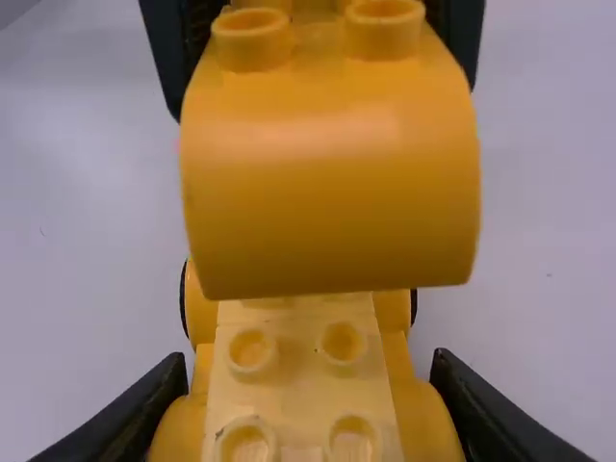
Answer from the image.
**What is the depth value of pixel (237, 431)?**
About 5.9 centimetres.

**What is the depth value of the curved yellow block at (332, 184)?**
About 4.0 centimetres.

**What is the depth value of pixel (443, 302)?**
About 12.0 centimetres.

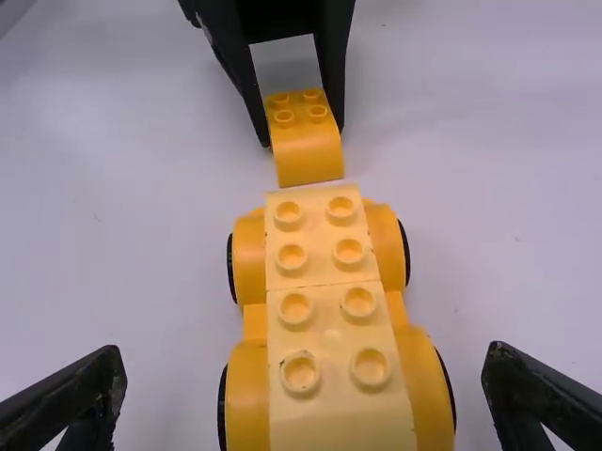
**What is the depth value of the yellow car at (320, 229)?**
About 11.2 centimetres.

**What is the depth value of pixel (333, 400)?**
About 8.3 centimetres.

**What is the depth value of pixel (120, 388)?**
About 9.4 centimetres.

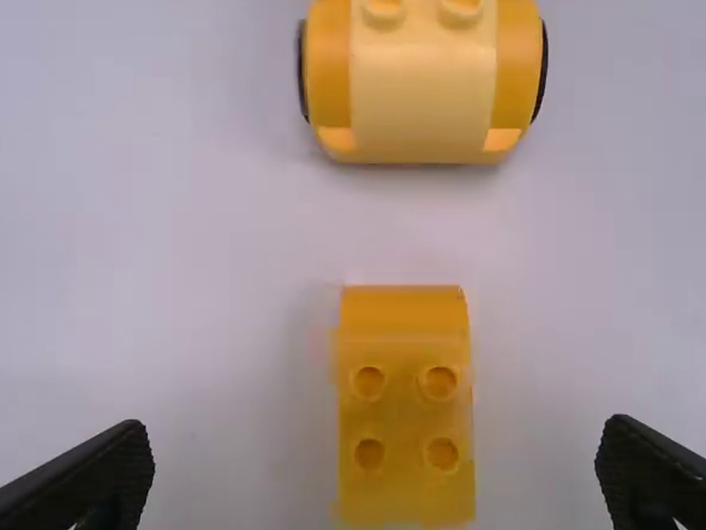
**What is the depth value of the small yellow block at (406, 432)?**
About 10.6 centimetres.

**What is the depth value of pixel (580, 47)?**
About 13.7 centimetres.

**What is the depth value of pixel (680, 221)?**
About 12.8 centimetres.

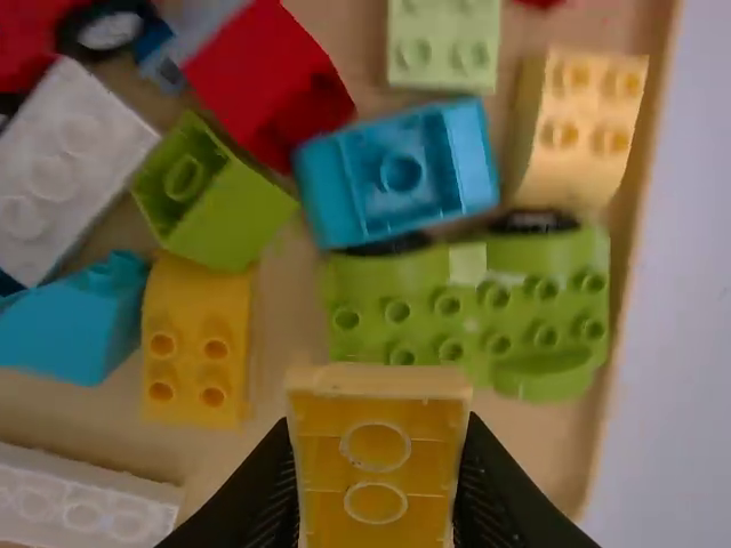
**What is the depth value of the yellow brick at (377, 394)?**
About 7.3 centimetres.

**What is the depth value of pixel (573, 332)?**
About 14.9 centimetres.

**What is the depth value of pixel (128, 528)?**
About 16.5 centimetres.

